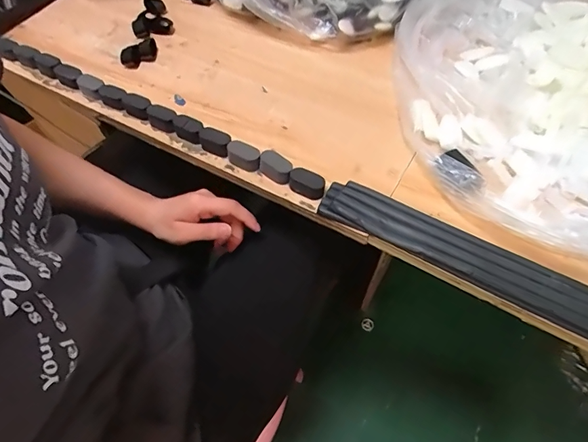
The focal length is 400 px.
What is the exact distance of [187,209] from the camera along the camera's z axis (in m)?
0.447

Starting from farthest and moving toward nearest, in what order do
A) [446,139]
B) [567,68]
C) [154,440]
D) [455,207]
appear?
[567,68] > [446,139] > [455,207] > [154,440]

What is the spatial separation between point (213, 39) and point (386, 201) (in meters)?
0.378

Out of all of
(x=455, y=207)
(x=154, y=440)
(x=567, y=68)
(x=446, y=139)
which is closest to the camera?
(x=154, y=440)

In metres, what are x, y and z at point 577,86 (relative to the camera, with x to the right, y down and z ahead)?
(0.341, -0.162, 0.487)

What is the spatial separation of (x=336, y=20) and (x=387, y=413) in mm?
938

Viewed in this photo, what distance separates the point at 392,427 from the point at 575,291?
82.8 cm

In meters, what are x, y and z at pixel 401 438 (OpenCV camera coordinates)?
(0.270, 0.547, 1.016)

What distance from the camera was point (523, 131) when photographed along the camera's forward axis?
0.463 meters

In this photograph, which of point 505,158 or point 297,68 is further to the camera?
point 297,68

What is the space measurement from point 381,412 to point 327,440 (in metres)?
0.163

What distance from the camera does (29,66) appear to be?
52.8 centimetres

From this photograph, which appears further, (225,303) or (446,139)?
(225,303)

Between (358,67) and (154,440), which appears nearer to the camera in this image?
(154,440)

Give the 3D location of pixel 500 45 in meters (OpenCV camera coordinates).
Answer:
(0.295, -0.251, 0.578)

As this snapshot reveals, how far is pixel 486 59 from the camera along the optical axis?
550 mm

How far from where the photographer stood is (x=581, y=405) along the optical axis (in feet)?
3.346

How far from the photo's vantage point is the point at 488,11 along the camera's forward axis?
595mm

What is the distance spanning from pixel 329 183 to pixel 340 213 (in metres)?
0.044

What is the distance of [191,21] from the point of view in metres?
0.620

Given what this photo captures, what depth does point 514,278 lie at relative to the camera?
35.4 cm

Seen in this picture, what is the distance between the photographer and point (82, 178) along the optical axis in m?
0.452

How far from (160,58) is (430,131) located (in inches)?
14.56
